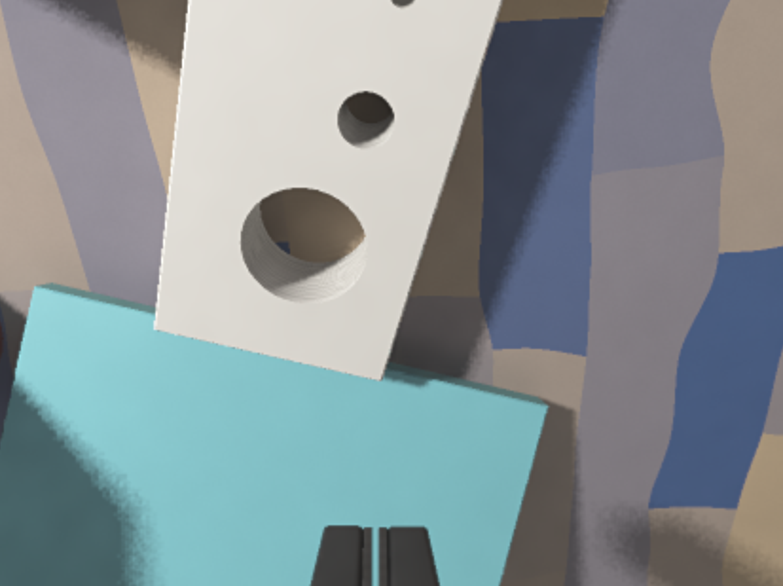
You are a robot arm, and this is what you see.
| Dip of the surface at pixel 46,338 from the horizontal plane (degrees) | 23 |
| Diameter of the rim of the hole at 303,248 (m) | 0.027 |
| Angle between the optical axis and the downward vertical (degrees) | 29 |
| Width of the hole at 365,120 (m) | 0.011 |
